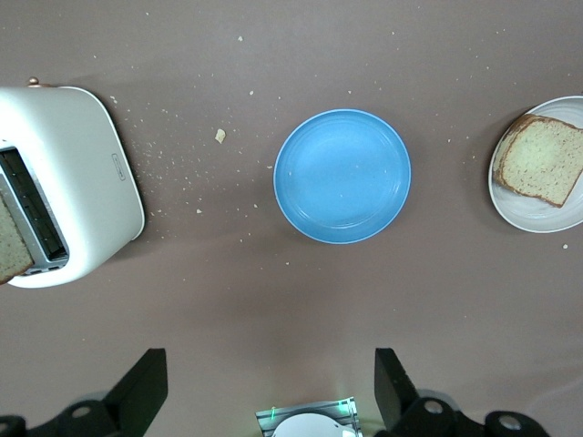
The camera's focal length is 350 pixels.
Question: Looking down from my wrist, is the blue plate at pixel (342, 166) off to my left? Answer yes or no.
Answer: No

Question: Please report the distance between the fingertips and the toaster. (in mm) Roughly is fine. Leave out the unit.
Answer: 336

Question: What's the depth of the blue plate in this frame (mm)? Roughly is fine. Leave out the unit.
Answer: 520

